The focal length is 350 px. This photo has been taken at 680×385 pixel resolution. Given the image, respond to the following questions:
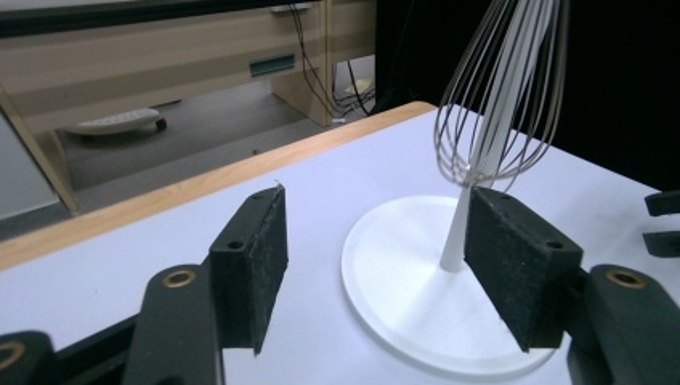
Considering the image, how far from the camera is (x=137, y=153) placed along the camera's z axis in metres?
1.595

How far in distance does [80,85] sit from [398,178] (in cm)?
119.3

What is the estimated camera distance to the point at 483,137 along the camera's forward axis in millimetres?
248

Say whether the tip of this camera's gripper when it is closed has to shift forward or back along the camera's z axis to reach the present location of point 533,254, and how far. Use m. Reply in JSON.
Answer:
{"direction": "back", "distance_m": 0.040}

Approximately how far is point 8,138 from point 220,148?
72.9 centimetres

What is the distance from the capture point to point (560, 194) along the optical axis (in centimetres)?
43.6

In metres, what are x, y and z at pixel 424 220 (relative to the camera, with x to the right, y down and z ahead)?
(0.094, 0.031, 0.389)

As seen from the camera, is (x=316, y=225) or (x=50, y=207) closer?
(x=316, y=225)

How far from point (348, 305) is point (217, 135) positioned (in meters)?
1.595

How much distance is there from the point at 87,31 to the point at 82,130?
658 mm

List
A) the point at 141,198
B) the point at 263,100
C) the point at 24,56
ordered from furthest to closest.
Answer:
1. the point at 263,100
2. the point at 24,56
3. the point at 141,198

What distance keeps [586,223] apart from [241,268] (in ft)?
1.455

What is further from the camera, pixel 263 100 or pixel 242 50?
pixel 263 100

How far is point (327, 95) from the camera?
1713mm

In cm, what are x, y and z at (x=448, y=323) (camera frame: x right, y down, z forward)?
(9.0, 10.9, 29.0)

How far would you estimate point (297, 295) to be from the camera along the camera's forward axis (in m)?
0.316

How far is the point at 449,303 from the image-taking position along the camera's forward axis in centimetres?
30.6

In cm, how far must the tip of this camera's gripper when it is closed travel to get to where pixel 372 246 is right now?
24.7

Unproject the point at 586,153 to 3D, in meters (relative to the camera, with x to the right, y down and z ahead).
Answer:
(0.588, -0.095, 0.826)

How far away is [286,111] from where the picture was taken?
193.3 cm

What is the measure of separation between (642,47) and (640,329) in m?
0.866

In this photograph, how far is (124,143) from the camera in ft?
5.442

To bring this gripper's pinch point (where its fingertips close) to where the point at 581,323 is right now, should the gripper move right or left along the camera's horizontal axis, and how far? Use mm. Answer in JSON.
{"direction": "right", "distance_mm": 36}

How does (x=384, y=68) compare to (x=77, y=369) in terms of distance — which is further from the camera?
(x=384, y=68)

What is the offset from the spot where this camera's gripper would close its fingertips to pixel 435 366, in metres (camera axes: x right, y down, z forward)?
(0.062, 0.123, 0.146)

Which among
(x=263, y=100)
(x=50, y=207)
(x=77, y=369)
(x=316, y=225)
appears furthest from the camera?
(x=263, y=100)

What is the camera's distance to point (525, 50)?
20.6 cm
